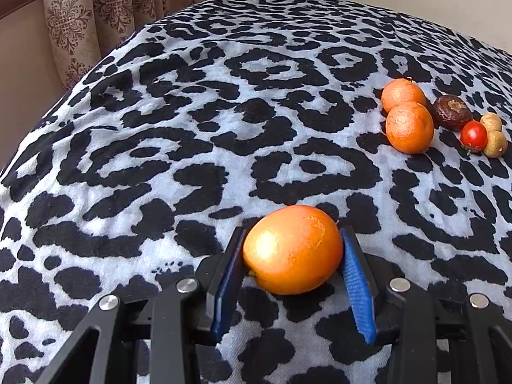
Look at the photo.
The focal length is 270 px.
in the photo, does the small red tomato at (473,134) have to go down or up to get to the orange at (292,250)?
Down

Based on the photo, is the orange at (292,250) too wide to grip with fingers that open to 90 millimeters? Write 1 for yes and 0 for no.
0

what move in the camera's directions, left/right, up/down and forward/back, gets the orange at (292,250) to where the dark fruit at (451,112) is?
146 millimeters right, then 79 millimeters up, then 119 millimeters forward

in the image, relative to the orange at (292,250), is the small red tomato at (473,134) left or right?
Right

